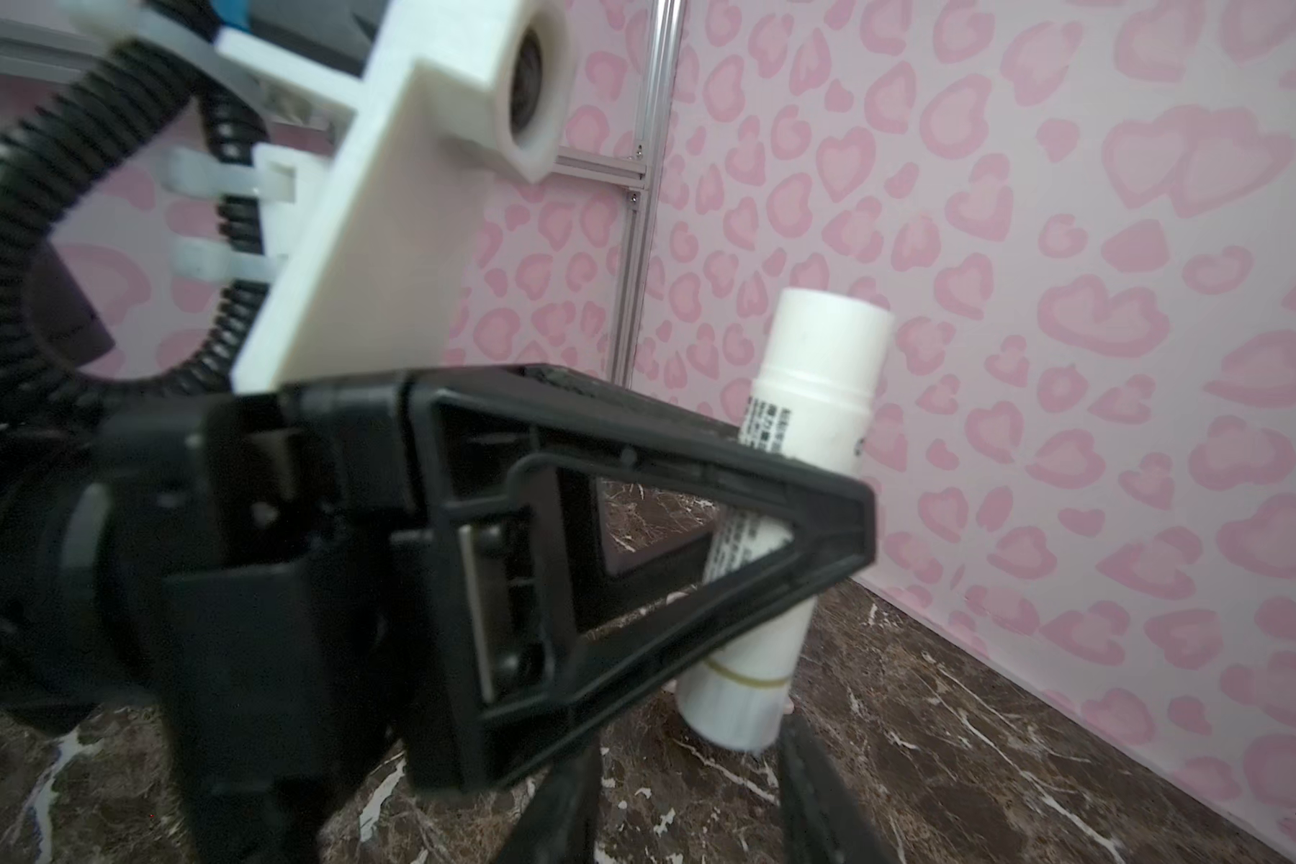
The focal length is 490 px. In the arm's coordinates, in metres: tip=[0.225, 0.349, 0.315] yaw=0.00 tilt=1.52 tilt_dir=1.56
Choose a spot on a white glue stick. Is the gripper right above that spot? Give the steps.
White glue stick: at (808, 415)
Where the gripper would land: (682, 710)
Offset right in the image ≈ 0.016 m
Offset up in the image ≈ 0.024 m
Image right, in the arm's axes = (cos(yaw), sin(yaw)) = (cos(0.00), sin(0.00)) = (1.000, 0.000)
Image up, in the arm's axes = (-sin(yaw), cos(yaw)) = (0.000, 1.000)
Move = offset right × image right + offset up × image up = 0.016 × (1.000, 0.000) + 0.024 × (0.000, 1.000) = (0.016, 0.024) m
Target = tip + move = (0.225, 0.349) + (0.016, 0.024) = (0.241, 0.373) m
Distance to move = √(0.016² + 0.024²) = 0.029 m
Lined up (within 0.02 m)? 0.029 ≥ 0.02, so no
